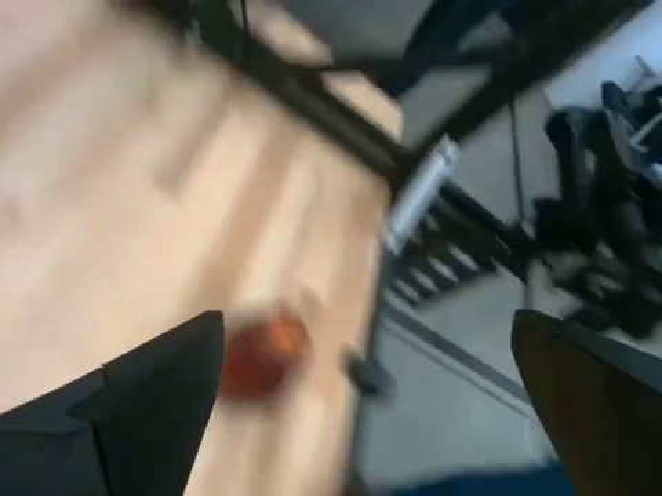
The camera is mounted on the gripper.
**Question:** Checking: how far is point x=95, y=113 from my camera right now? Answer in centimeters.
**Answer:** 41.5 centimeters, roughly.

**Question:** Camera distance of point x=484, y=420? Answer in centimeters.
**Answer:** Roughly 169.3 centimeters from the viewpoint.

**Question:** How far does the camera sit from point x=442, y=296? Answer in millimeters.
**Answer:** It's 783 millimeters away.

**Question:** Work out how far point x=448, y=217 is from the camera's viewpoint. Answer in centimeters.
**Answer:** Its depth is about 66.6 centimeters.

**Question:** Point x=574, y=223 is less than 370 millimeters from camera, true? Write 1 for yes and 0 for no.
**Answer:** 0

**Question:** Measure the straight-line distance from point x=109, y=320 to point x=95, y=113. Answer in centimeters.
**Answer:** Close to 20.2 centimeters.

